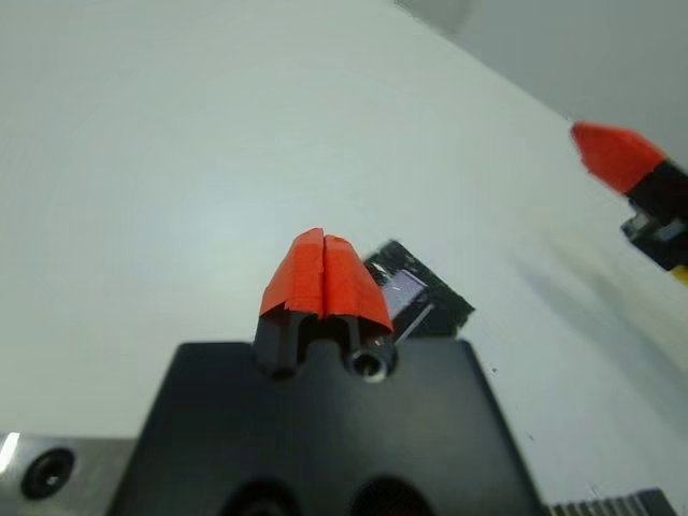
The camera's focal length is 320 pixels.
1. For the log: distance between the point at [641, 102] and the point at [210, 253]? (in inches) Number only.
30.2
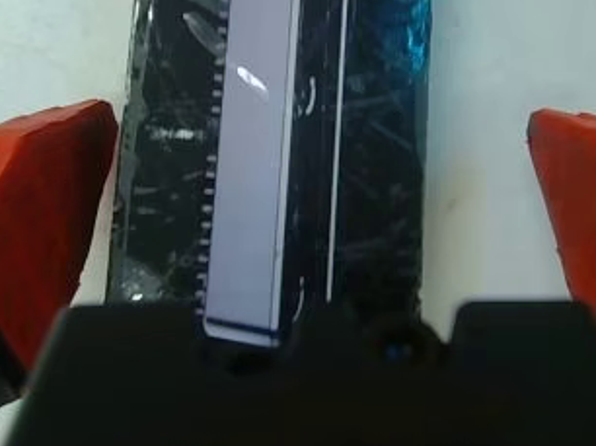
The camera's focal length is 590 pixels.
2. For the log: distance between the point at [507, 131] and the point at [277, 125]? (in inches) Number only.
2.3
